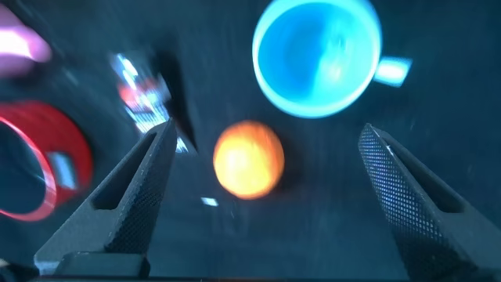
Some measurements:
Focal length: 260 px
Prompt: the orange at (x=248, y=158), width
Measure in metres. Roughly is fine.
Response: About 0.07m.

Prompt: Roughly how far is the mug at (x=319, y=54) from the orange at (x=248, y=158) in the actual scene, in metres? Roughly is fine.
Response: It's about 0.12m.

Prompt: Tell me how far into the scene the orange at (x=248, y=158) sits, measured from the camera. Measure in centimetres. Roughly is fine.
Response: The depth is 23cm.

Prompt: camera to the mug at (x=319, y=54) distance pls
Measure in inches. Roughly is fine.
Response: Maybe 10in.

